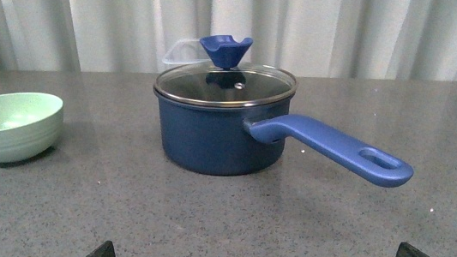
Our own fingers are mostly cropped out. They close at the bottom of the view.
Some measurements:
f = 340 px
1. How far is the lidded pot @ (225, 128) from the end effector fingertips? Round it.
11 inches, roughly.
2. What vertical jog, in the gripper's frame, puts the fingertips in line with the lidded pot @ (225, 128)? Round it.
It's 3 inches down in the gripper's frame.
